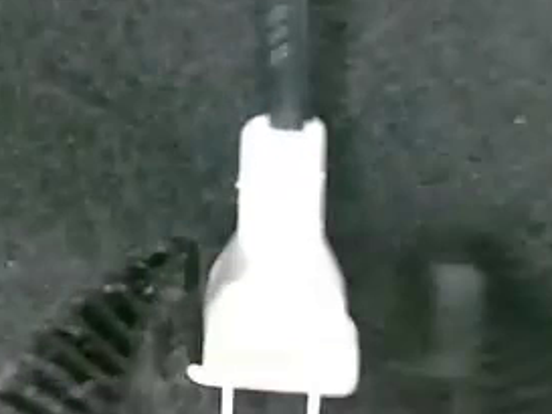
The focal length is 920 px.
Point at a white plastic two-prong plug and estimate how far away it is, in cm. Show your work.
Location: (280, 336)
Edge pixels: (271, 391), (297, 129)
Apparent size = sqrt((297 - 271)^2 + (391 - 129)^2) = 263 px
Real size: about 3.4 cm
Depth = focal length * real size / apparent size = 920 * 3.4 / 263 = 11.9 cm
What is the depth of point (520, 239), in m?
0.128
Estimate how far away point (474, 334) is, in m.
0.105
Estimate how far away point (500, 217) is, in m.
0.126
